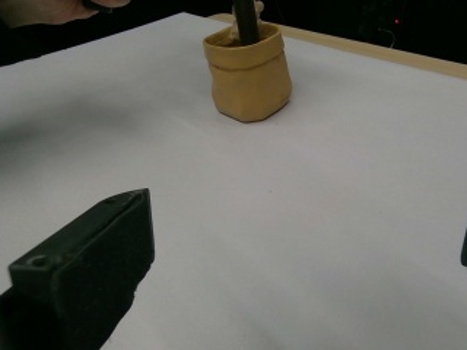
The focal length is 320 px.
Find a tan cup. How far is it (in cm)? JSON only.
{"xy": [251, 85], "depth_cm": 29.9}
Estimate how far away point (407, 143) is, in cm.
28.2
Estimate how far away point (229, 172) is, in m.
0.269
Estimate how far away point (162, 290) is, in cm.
19.2
